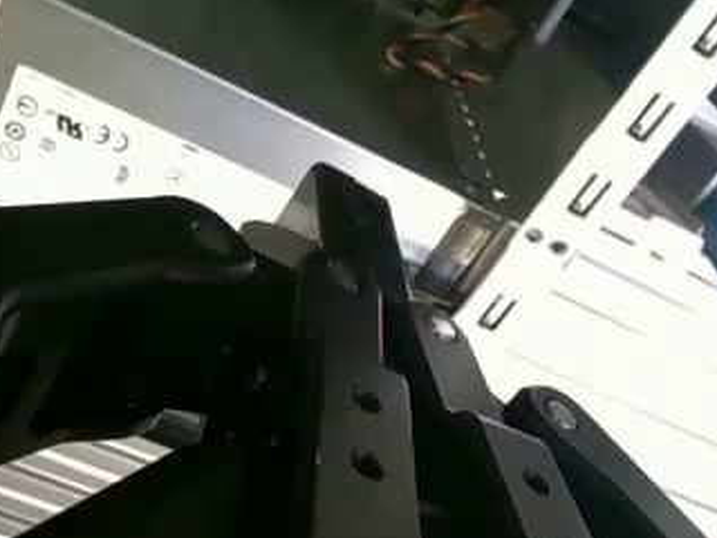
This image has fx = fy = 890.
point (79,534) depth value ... 7 cm
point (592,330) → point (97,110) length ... 31 cm
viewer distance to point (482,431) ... 10 cm
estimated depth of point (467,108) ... 28 cm
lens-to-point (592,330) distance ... 45 cm
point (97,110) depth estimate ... 21 cm
